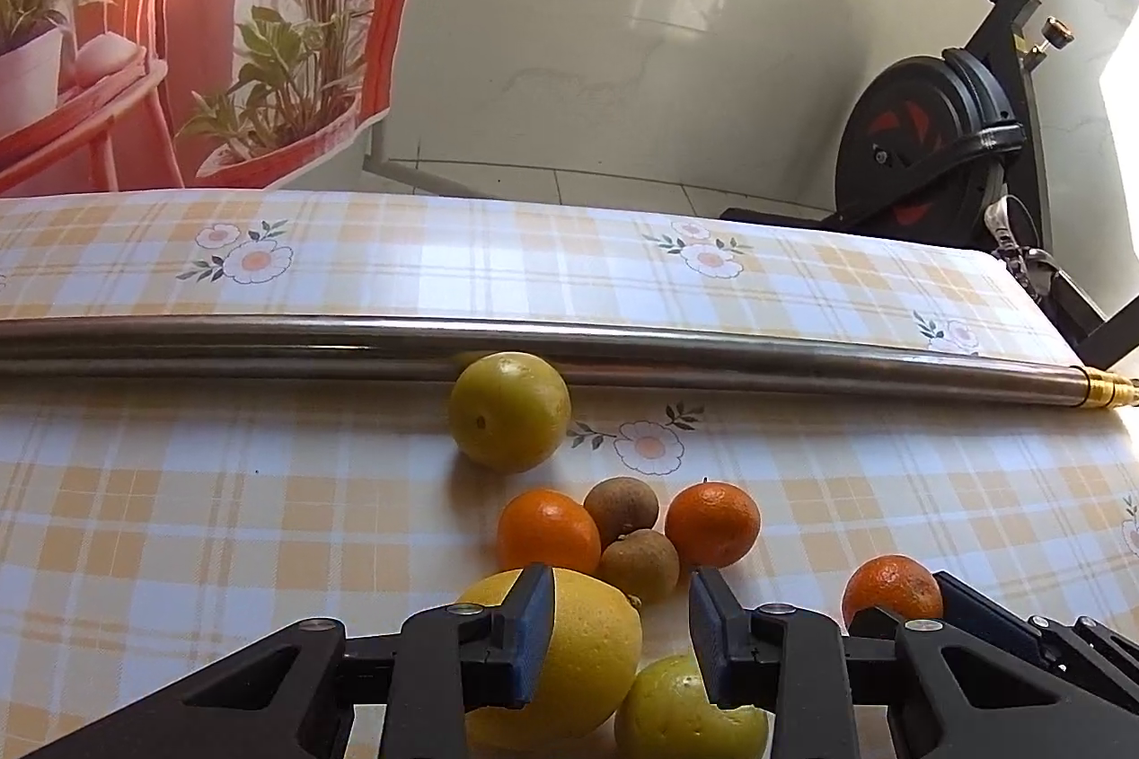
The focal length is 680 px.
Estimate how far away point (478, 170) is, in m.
1.318
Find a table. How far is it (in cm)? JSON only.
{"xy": [182, 488], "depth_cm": 22.3}
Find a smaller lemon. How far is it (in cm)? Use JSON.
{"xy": [676, 721], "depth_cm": 18.0}
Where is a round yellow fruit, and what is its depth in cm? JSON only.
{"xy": [510, 411], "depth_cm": 24.2}
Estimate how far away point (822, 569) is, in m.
0.272
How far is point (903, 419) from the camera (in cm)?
34.9
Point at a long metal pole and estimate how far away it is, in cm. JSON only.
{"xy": [272, 344], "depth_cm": 25.3}
